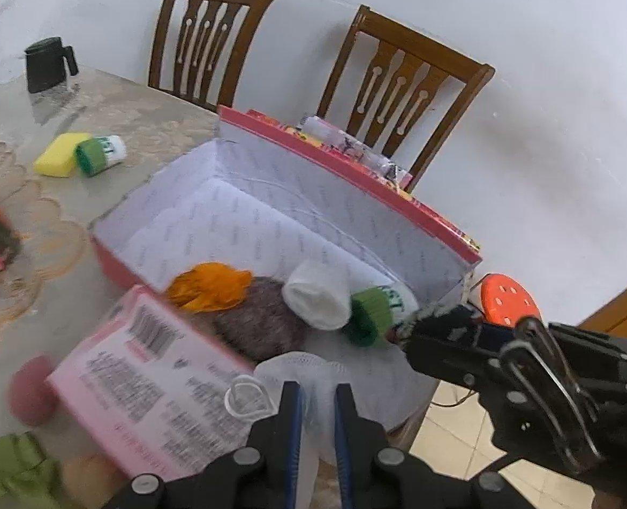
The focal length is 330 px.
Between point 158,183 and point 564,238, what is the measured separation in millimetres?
1196

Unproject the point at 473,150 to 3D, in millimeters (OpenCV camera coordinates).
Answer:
(498, -348, 917)

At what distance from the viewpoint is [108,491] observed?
0.397 feet

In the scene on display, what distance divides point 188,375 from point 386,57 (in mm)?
937

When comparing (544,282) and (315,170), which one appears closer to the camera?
(315,170)

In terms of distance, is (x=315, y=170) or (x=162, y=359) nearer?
(x=162, y=359)

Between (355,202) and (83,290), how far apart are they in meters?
0.252

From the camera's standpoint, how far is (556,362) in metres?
0.068

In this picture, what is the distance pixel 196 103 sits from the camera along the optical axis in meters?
0.974

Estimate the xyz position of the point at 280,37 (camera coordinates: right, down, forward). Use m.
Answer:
(-0.115, -0.793, 0.995)

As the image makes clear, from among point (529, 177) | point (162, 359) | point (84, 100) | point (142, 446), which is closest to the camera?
point (142, 446)

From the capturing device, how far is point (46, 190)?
0.288m

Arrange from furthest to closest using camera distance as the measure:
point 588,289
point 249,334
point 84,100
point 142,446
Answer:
1. point 588,289
2. point 84,100
3. point 249,334
4. point 142,446

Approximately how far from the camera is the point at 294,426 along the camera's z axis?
0.283ft

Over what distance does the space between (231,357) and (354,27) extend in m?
0.931

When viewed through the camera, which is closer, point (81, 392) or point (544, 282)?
point (81, 392)

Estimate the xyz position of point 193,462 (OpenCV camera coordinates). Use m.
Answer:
(-0.062, 0.102, 0.133)

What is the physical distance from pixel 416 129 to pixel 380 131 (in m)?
0.108

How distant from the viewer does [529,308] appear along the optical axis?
88.2 cm

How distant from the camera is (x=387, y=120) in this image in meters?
0.885

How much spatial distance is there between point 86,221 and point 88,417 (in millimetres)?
217

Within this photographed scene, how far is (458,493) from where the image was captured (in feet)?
0.191

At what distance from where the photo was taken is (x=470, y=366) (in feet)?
0.393
